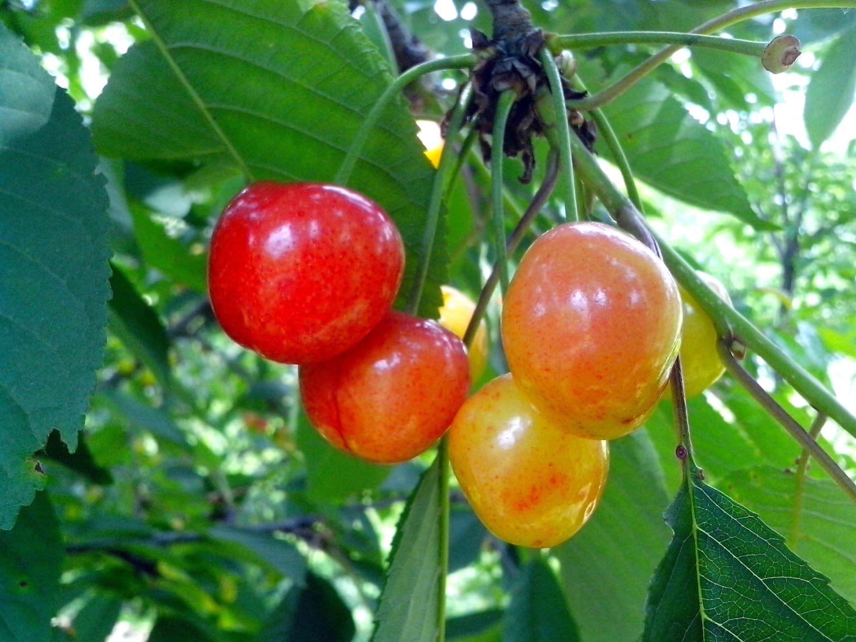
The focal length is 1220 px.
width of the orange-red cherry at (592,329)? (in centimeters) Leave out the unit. 1.8
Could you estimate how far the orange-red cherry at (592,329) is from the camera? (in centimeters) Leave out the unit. 12.5
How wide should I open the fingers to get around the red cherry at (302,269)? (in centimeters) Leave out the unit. 2.2
